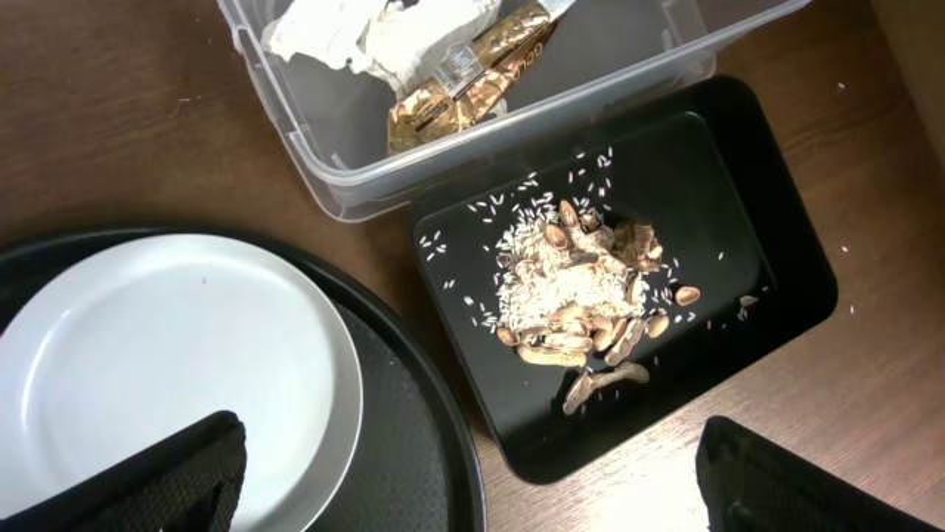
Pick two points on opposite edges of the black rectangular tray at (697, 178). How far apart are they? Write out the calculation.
Real size ≈ 26.5 cm
Edges: (457, 349), (798, 196)
Size in the image = √((798 − 457)² + (349 − 196)²) = 374 px
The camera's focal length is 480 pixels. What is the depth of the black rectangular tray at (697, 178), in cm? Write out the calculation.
Distance = focal length × real size ÷ size in the image = 480 × 26.5 ÷ 374 = 34.0 cm
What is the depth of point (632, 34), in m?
0.367
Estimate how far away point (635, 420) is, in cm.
30.9
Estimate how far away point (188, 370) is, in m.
0.272
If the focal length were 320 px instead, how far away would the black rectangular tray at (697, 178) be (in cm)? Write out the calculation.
Distance = focal length × real size ÷ size in the image = 320 × 26.5 ÷ 374 = 22.7 cm
